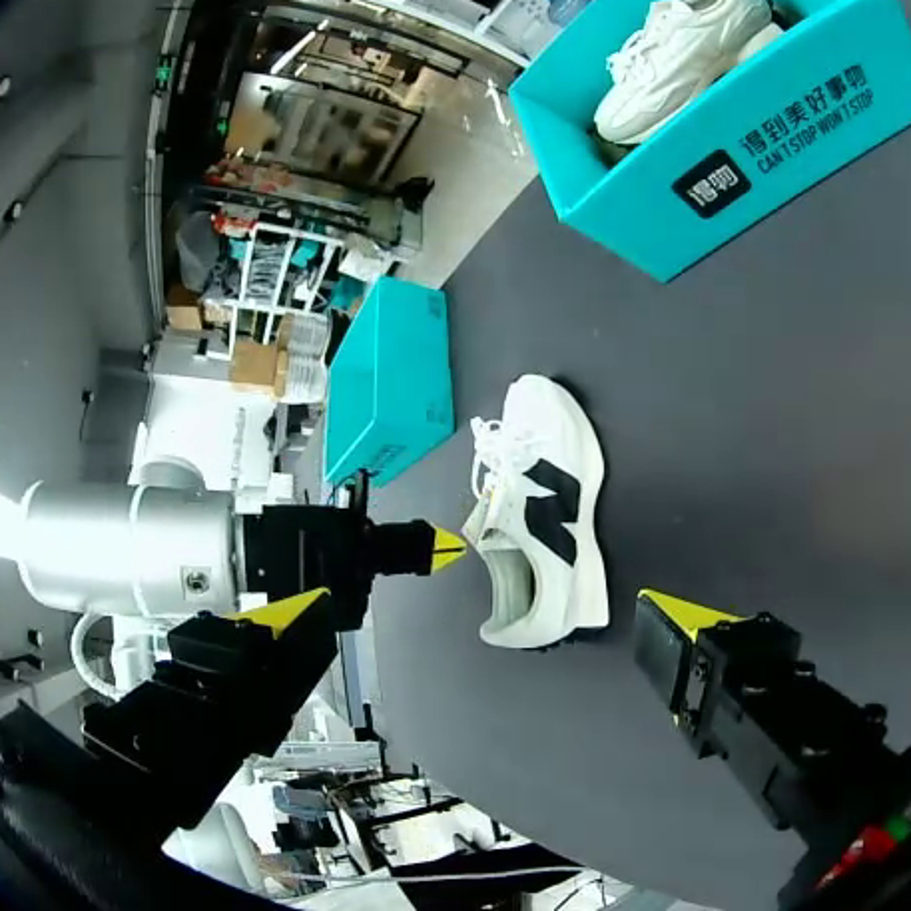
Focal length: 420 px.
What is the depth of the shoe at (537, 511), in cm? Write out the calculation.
Physical span ≈ 12.3 cm
Edge pixels: (470, 514), (594, 509)
Apparent span = √((594 - 470)² + (514 - 509)²) = 124 px
Distance from the camera = focal length × physical span / apparent span = 420 × 12.3 / 124 = 41.7 cm
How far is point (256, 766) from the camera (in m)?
1.401
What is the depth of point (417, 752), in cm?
71.0
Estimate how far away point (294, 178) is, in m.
2.660
